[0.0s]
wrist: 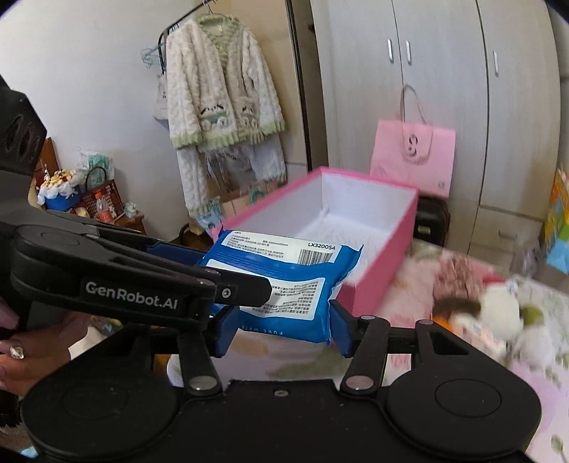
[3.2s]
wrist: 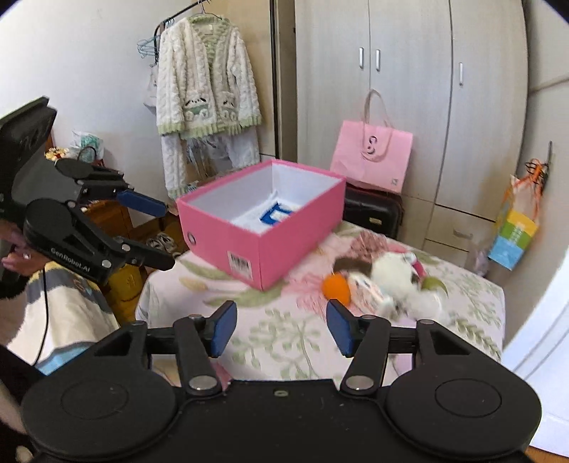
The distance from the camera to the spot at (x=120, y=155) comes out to 1397 mm.
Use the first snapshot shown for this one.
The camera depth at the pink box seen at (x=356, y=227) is 508 mm.
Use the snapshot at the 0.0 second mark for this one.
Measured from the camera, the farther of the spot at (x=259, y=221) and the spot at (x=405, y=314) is the spot at (x=259, y=221).
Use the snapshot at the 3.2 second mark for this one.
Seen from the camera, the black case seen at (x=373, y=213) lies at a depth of 987 mm.
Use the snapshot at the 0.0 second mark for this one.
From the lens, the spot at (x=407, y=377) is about 55 mm away.
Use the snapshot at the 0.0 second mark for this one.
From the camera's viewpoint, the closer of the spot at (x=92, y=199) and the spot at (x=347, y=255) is the spot at (x=347, y=255).
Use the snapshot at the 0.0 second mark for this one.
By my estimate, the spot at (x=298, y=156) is 1359 mm from the camera.
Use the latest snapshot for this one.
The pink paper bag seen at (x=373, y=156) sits 974 mm from the camera.
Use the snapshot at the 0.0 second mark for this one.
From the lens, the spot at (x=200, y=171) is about 1122 mm away.
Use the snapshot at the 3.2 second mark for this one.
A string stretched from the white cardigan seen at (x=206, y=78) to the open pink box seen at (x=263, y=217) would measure 916 mm.
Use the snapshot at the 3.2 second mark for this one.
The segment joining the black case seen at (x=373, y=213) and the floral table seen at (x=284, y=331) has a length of 769 mm.
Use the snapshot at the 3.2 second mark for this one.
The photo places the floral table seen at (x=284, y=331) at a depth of 353 mm.
